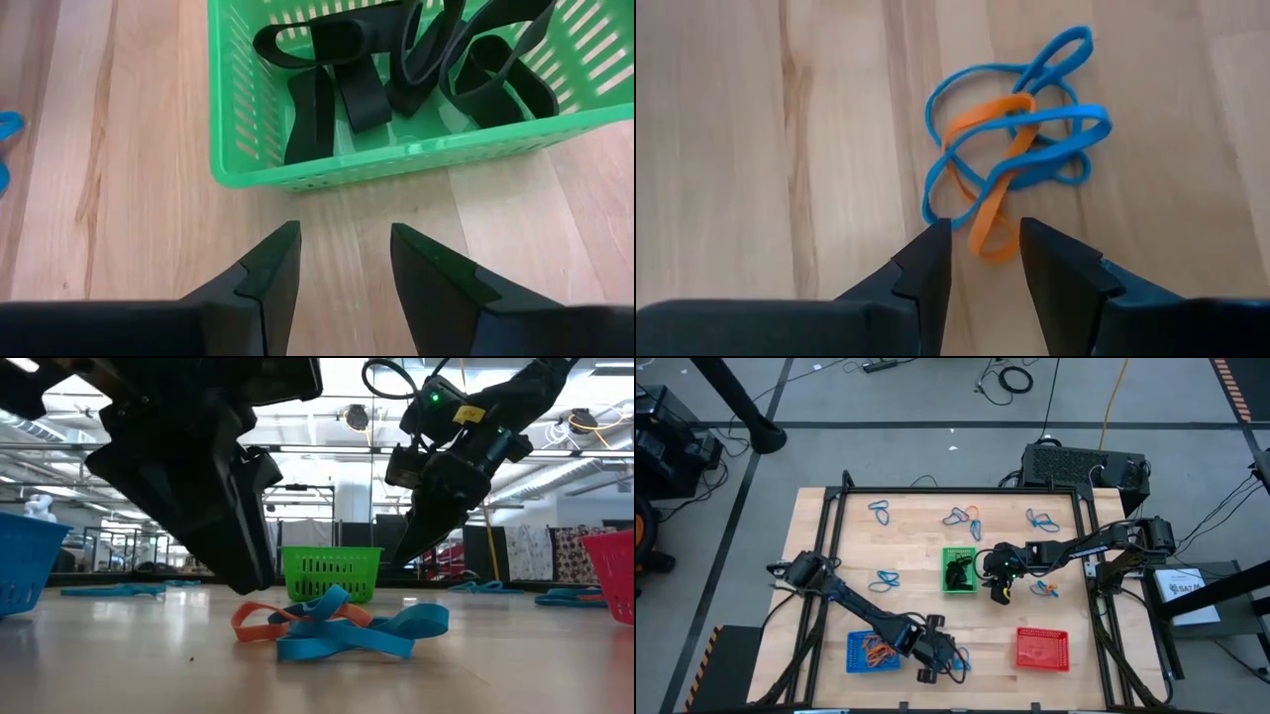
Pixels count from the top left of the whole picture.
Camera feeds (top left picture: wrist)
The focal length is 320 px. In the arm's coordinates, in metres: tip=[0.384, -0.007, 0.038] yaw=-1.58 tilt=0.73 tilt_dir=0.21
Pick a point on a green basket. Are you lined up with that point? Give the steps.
Green basket: pixel (397, 157)
Going straight down, the gripper lands at: (359, 250)
Gap right in the image ≈ 0.017 m
Gap up in the image ≈ 0.020 m
Image right, in the arm's axes = (cos(yaw), sin(yaw)) = (cos(-1.58), sin(-1.58)) = (-0.009, -1.000)
Image up, in the arm's axes = (-sin(yaw), cos(yaw)) = (1.000, -0.009)
Move = gap right · image right + gap up · image up = 0.017 · (-0.009, -1.000) + 0.020 · (1.000, -0.009) = (0.020, -0.017) m
New position = tip + move = (0.384, -0.007) + (0.020, -0.017) = (0.404, -0.024) m
Distance to move = √(0.020² + (-0.017)²) = 0.026 m
Lined up (within 0.02 m)? 0.026 ≥ 0.02, so no
